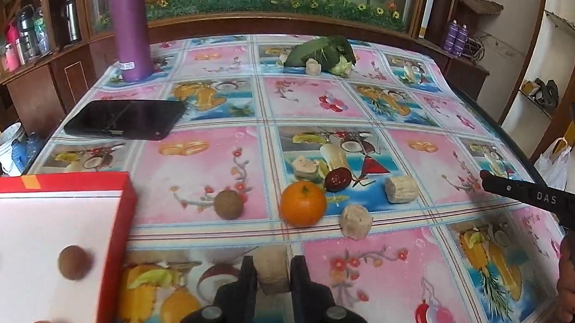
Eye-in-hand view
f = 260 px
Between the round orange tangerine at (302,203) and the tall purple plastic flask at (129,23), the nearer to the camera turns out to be the round orange tangerine.
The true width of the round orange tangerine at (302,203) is 3.4 cm.
